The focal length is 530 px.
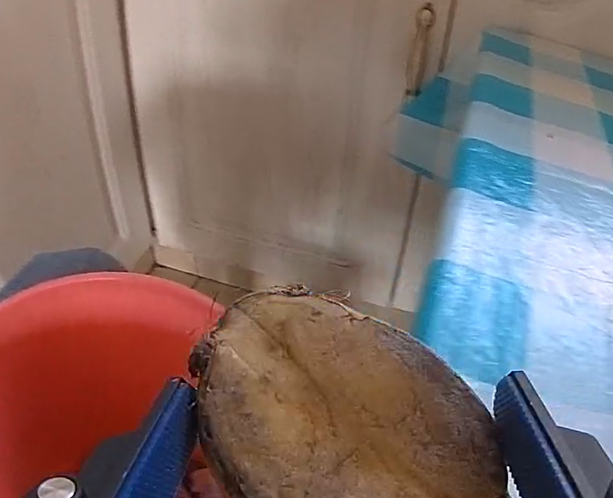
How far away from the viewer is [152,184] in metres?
0.826

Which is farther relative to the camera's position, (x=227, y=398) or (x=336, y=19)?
(x=336, y=19)

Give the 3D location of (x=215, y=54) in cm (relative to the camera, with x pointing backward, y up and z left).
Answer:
(-63.1, 24.6, 11.9)

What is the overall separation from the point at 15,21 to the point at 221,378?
530 millimetres

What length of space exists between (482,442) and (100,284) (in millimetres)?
258

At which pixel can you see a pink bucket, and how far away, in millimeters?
(38, 374), 313 millimeters

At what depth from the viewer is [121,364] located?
34.0 centimetres

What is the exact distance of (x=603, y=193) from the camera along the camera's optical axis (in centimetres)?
27.0

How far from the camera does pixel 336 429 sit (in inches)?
4.33

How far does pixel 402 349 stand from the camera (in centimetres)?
12.4

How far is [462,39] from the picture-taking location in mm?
518

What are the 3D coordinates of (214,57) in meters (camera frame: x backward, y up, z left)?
(-0.635, 0.242, 0.120)

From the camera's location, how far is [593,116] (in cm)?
34.8

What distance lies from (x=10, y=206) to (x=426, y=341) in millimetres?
539

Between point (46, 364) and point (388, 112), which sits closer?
point (46, 364)

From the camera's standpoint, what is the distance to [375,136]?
25.02 inches

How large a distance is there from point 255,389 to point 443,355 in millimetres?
90

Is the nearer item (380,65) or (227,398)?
(227,398)
